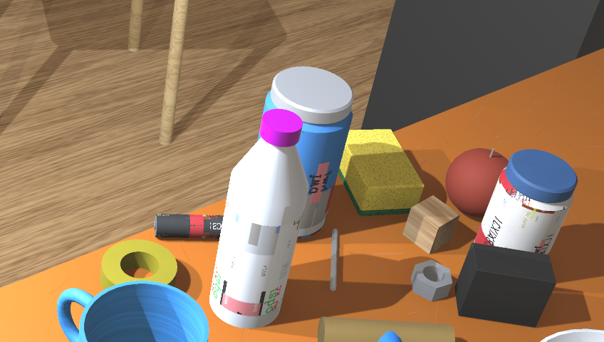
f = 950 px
Q1. What is the true 3D distance from the bottle at (261, 225) to the box at (504, 285)? Report lengths in cm.
A1. Approx. 23.5 centimeters

Q2. depth check: the bottle at (261, 225) vs the spot at pixel (259, 109), which is farther
A2. The spot at pixel (259, 109)

Q3. How far away does the spot at pixel (348, 160) sit from the point where this was shot? Report lengths in cm.
A3. Approx. 94.6 centimeters

Q4. Hey, which is nearer the camera, the cube at (431, 224) or the spot at pixel (578, 50)?
A4. The cube at (431, 224)

